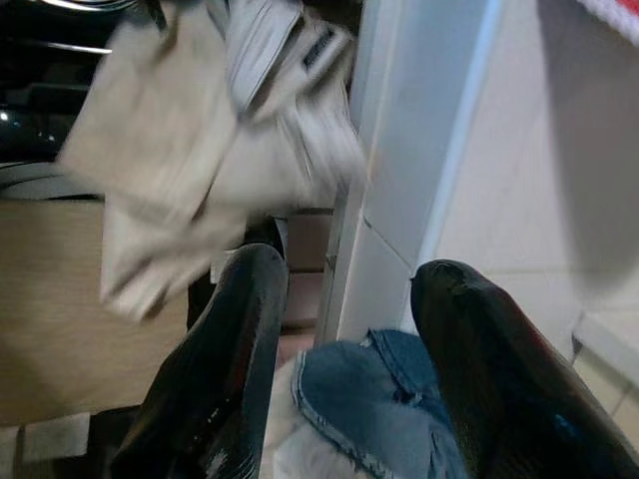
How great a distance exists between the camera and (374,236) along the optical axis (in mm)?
401

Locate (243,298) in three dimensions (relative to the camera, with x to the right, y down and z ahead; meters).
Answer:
(-0.014, 0.011, 0.072)

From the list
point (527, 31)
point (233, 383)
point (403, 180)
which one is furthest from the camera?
point (403, 180)

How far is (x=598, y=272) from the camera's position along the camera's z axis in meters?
0.345

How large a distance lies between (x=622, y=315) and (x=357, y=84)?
321 millimetres

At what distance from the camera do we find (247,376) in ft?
0.207

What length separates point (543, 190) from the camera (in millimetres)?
301

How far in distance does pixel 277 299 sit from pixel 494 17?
0.786 ft

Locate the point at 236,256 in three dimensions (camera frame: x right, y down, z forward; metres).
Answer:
(-0.020, 0.005, 0.096)

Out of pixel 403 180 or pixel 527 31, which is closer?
pixel 527 31

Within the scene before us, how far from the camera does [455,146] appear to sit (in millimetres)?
285

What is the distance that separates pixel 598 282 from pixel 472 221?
5.72 inches

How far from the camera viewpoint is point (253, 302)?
72 mm

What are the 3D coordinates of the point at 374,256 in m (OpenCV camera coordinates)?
(0.054, 0.021, 0.402)

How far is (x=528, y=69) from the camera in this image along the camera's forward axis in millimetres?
259

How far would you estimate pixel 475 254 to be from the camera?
31.5 centimetres

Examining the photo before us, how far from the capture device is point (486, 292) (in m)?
0.077

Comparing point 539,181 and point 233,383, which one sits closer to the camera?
point 233,383

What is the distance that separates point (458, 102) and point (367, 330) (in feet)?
0.733

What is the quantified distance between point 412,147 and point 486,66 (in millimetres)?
91

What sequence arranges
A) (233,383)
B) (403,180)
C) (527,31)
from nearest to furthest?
(233,383), (527,31), (403,180)

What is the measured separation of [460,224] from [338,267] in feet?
0.609
